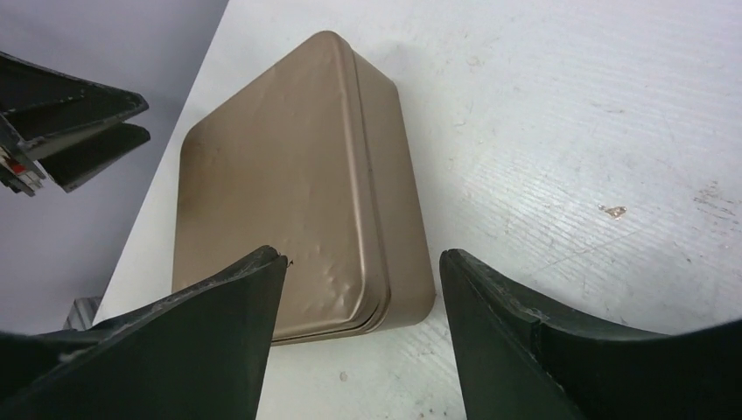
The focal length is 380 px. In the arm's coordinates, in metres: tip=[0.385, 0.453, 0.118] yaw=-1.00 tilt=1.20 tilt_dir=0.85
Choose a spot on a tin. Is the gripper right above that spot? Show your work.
Tin: pixel (290, 201)
Going straight down, the gripper lands at: (459, 271)
Gap right in the image ≈ -0.075 m
Gap up in the image ≈ 0.040 m
Image right, in the arm's axes = (cos(yaw), sin(yaw)) = (cos(-1.00), sin(-1.00)) = (0.540, -0.841)
Image up, in the arm's axes = (-sin(yaw), cos(yaw)) = (0.841, 0.540)
Move = gap right * image right + gap up * image up = -0.075 * (0.540, -0.841) + 0.040 * (0.841, 0.540) = (-0.007, 0.085) m
Goal = tip + move = (0.385, 0.453) + (-0.007, 0.085) = (0.378, 0.538) m
Distance to move = sqrt((-0.007)^2 + 0.085^2) = 0.085 m
Lined up (within 0.02 m)? 0.085 >= 0.02, so no
